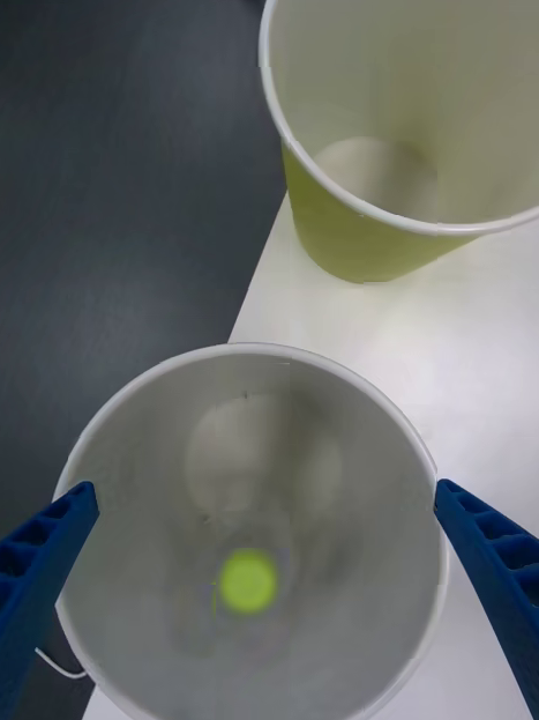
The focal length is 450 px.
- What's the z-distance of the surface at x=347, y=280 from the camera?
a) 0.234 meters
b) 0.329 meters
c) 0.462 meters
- c
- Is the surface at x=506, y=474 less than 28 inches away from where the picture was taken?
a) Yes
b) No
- a
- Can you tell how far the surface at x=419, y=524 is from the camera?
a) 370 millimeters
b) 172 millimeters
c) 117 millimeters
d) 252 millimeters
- d
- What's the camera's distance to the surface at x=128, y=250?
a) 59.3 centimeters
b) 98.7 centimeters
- b
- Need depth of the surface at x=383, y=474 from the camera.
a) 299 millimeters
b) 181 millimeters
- a
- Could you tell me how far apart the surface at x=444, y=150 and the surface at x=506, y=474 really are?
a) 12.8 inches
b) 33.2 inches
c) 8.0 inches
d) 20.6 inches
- a
